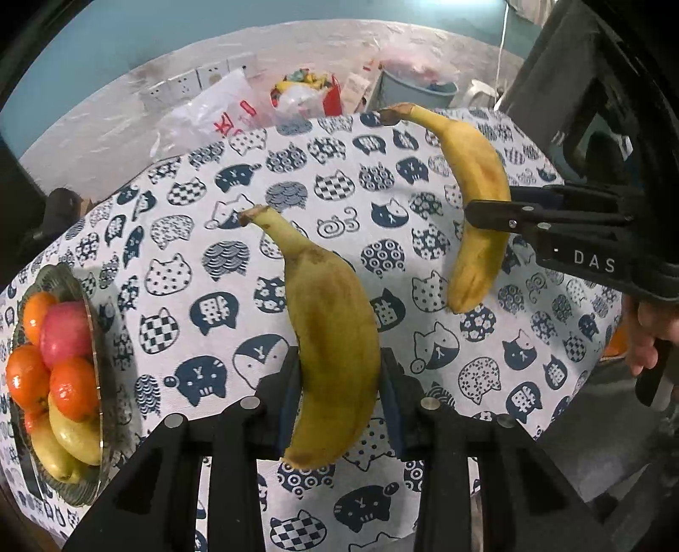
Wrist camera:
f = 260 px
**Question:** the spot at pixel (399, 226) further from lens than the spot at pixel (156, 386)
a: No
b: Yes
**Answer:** b: Yes

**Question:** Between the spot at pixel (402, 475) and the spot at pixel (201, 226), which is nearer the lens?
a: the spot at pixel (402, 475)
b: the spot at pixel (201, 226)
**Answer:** a: the spot at pixel (402, 475)

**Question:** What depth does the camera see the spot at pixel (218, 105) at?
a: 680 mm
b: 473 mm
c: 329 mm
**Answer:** b: 473 mm

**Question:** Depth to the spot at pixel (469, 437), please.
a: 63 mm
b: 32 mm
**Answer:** a: 63 mm

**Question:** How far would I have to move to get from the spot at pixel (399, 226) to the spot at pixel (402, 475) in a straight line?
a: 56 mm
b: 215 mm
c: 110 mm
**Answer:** b: 215 mm

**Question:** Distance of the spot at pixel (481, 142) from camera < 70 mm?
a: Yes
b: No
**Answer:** b: No

